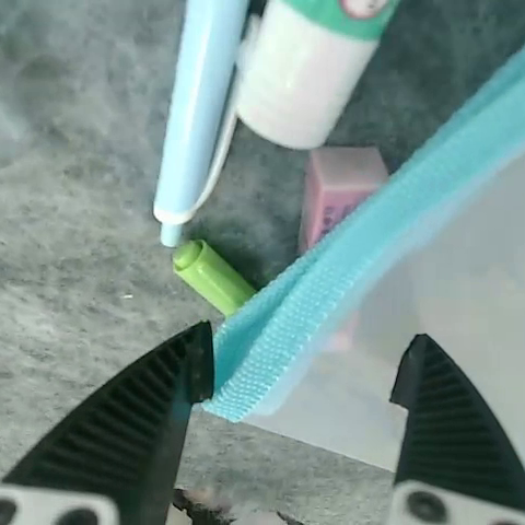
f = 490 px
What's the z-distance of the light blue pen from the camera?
9.9 centimeters
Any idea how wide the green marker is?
1.1 centimeters
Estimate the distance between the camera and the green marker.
12.6 centimeters
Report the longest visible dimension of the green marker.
2.3 centimeters
